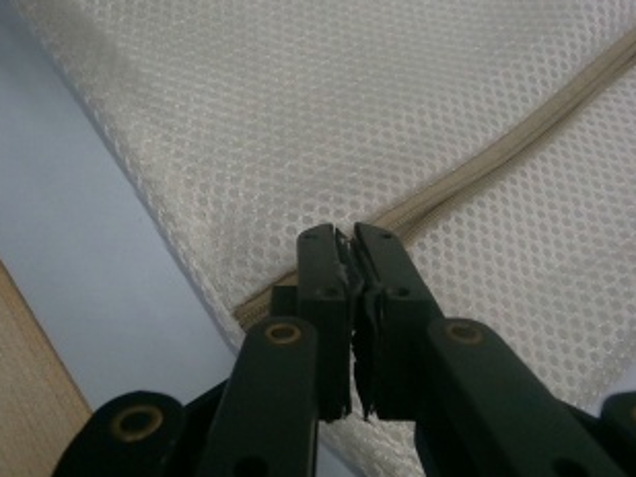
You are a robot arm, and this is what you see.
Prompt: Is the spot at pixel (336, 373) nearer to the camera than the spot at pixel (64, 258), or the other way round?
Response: spot at pixel (336, 373)

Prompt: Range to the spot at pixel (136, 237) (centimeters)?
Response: 11.1

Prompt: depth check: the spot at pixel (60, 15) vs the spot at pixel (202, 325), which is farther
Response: spot at pixel (60, 15)

